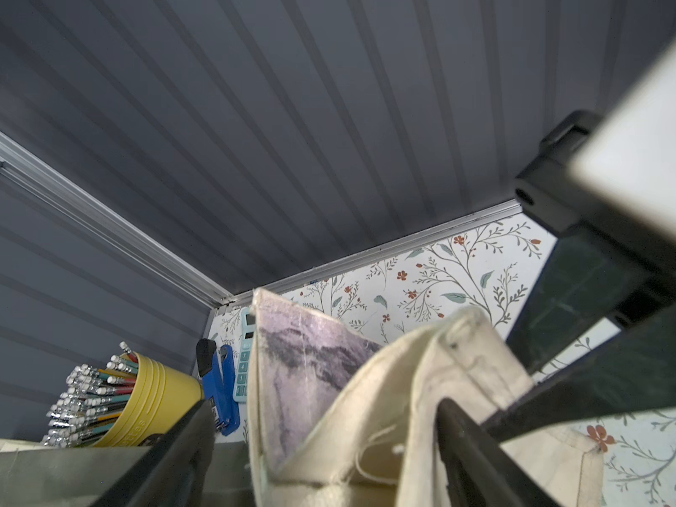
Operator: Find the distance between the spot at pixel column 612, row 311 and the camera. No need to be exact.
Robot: about 8 cm
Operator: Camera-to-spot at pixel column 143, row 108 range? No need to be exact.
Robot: about 35 cm
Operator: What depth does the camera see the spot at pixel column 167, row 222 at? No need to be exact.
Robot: about 50 cm
